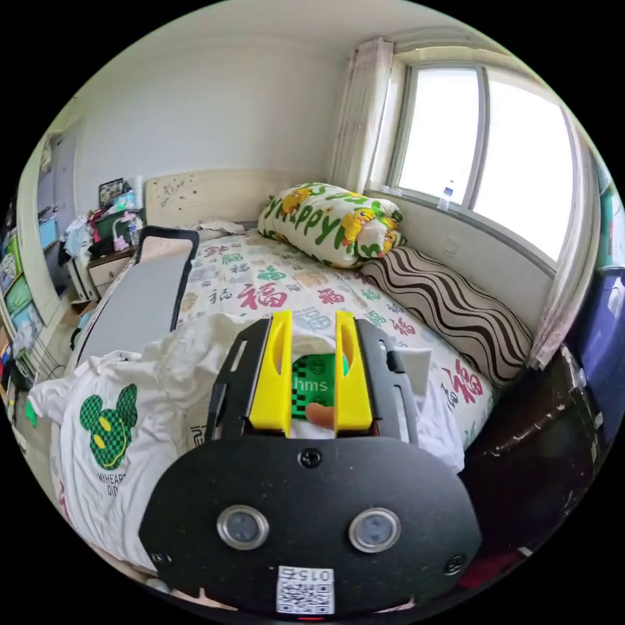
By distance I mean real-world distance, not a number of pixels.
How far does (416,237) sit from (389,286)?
0.457 metres

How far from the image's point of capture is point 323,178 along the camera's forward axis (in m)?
1.818

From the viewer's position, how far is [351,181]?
1.276 metres

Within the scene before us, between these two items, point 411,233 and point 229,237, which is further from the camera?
point 229,237

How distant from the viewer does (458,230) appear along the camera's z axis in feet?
2.531

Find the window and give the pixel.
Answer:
[494,150]

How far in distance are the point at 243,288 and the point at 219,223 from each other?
1.016 metres

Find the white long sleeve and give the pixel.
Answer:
(130, 416)

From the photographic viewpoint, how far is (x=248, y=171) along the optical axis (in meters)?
1.473

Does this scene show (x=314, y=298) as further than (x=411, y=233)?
No

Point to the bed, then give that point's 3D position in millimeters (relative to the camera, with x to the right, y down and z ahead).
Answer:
(273, 286), at (-189, -141, 827)

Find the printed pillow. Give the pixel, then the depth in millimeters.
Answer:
(325, 221), 949 millimeters

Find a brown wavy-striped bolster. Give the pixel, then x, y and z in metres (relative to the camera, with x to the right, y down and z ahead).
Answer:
(449, 309), at (0.585, -0.034, 0.669)

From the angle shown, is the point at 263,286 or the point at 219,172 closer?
the point at 263,286

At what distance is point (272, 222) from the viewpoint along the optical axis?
1.295m

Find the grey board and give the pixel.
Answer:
(133, 306)

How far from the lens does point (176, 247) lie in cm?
108.5

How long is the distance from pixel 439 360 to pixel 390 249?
676 mm

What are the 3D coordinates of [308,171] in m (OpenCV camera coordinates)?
(-0.059, -1.659, 1.717)

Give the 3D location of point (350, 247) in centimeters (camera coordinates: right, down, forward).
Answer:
(19.6, -37.8, 93.8)

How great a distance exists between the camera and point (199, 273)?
2.832 ft

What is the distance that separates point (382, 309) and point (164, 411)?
0.857 meters

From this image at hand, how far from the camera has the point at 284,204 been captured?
1.197 meters
